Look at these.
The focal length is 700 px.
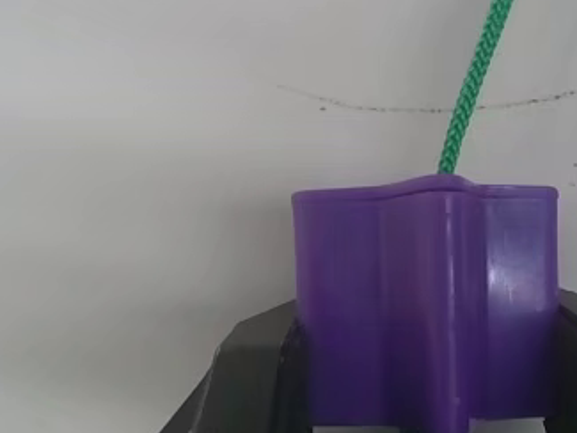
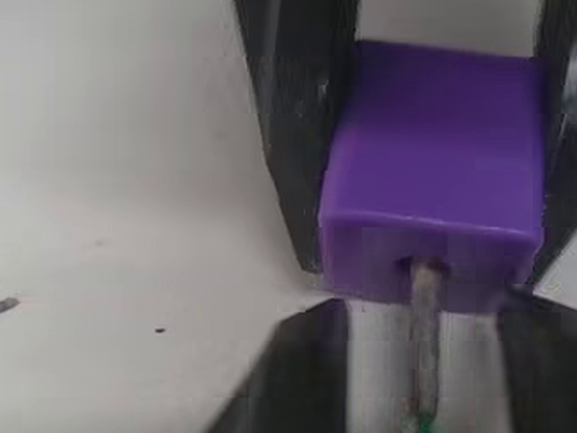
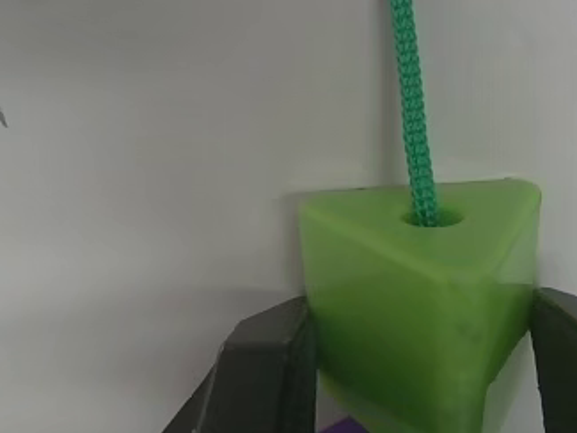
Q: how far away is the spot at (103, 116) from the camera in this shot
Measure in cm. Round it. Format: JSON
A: {"value_cm": 10}
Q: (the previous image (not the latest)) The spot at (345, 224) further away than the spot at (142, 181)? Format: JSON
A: {"value": false}
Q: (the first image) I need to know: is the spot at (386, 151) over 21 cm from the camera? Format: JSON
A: {"value": false}
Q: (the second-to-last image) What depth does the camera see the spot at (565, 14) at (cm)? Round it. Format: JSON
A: {"value_cm": 9}
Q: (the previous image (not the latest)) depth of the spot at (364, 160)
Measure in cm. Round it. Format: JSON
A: {"value_cm": 9}
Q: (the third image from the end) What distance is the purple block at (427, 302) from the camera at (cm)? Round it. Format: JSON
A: {"value_cm": 8}
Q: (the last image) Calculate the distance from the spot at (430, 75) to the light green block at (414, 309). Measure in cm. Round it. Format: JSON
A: {"value_cm": 3}
